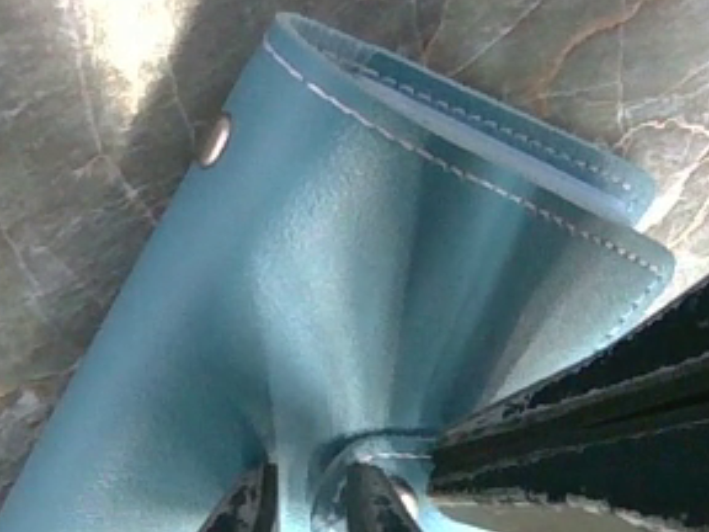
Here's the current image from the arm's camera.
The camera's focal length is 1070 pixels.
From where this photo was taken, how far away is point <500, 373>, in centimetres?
About 14.8 centimetres from the camera.
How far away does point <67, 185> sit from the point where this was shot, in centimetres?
12.7 centimetres, roughly.
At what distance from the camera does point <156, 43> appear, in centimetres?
Looks like 12.2 centimetres.
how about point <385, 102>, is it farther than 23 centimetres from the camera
no
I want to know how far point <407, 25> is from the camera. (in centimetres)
Depth: 13.7 centimetres.
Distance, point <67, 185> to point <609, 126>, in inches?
Around 3.2 inches, point to point.
